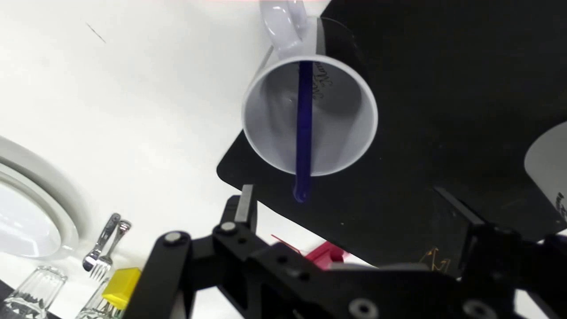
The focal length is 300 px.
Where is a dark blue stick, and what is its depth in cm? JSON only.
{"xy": [302, 187], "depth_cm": 20.9}
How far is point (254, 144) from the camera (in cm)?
21.0
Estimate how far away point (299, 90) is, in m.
0.224
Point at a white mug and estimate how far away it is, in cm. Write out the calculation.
Position in the image: (313, 39)
Edge pixels: (253, 80), (375, 100)
Size in the image = √((375 - 253)² + (100 - 80)²) = 124 px
True size ≈ 7.4 cm
Depth = focal length · true size / size in the image = 300 · 7.4 / 124 = 17.9 cm
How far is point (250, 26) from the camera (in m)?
0.262
